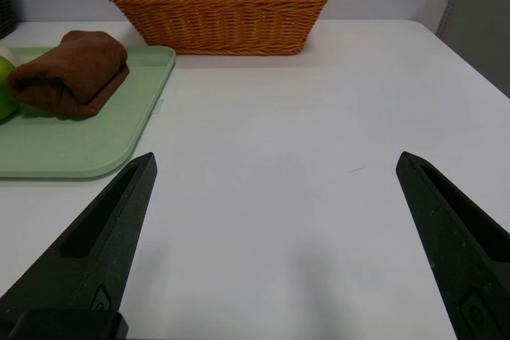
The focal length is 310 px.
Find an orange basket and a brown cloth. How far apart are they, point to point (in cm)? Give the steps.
Orange basket: pixel (204, 27), depth ≈ 41.4 cm
Brown cloth: pixel (66, 82), depth ≈ 29.5 cm
Gap in the image plane ≈ 15.7 cm
Depth gap = 41.4 − 29.5 = 11.9 cm
Total distance = √(gap in the image plane² + depth gap²) = √(15.7² + 11.9²) = 19.7 cm
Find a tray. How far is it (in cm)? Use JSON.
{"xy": [34, 145], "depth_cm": 29.3}
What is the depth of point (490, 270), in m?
0.07
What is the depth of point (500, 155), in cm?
27.8
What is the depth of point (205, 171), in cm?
26.7
